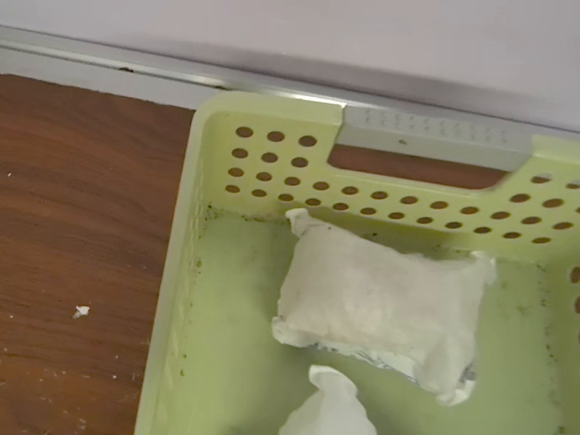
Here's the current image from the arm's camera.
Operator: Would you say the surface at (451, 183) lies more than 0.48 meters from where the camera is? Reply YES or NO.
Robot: NO
